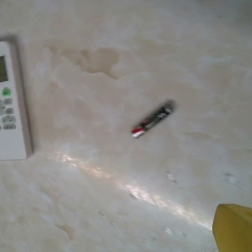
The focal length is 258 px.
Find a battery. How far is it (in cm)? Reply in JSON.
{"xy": [152, 119], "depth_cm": 23.5}
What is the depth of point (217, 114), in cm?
21.7
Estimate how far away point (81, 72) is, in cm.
25.8
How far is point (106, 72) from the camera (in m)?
0.249
